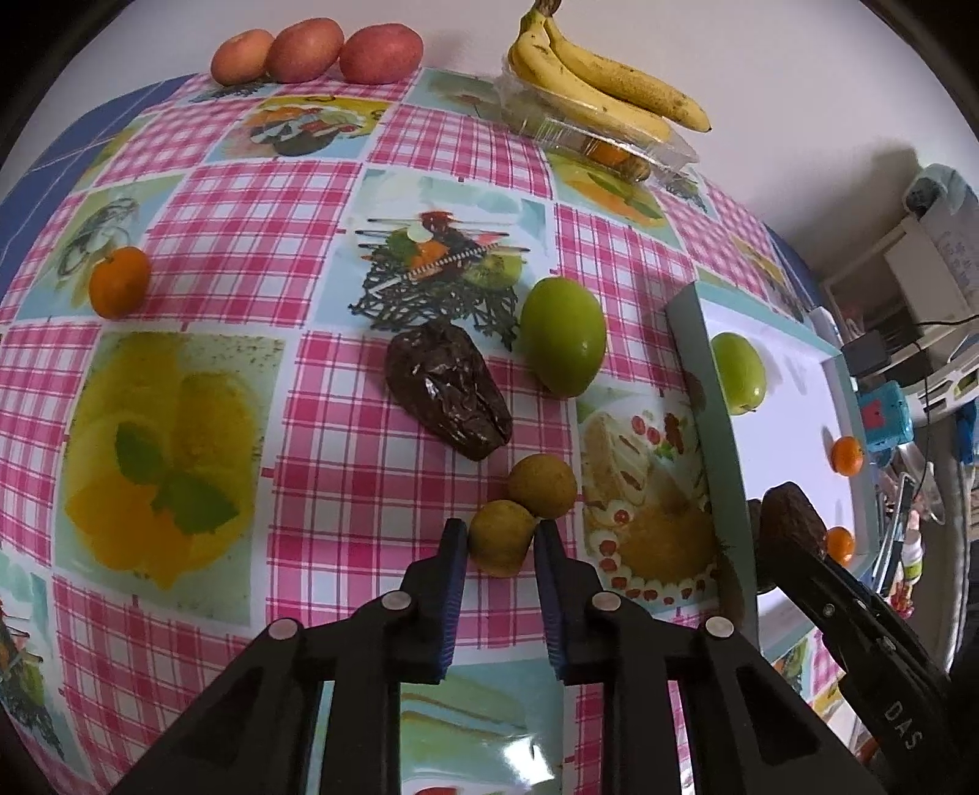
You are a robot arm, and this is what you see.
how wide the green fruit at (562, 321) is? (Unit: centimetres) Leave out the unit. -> 3.6
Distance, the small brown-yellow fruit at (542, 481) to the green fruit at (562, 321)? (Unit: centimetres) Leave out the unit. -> 6.5
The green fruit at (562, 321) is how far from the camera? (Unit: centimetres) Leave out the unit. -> 14.6
